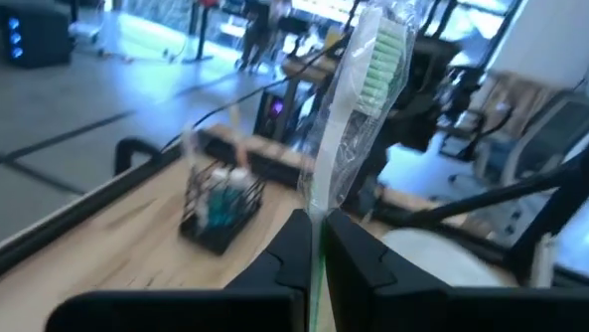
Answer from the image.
Going straight from the spot at pixel <149, 28> to the wrapped toothbrush at <362, 113> covers 5.46 meters.
Checking the wrapped toothbrush at <362, 113> against the spot at pixel <351, 304>, the one with less depth is the spot at pixel <351, 304>.
Between the spot at pixel <153, 93> and the spot at pixel <149, 28>, the one that comes first in depth is the spot at pixel <153, 93>.
Of the spot at pixel <295, 38> and the spot at pixel <19, 33>, the camera is closer to the spot at pixel <19, 33>.
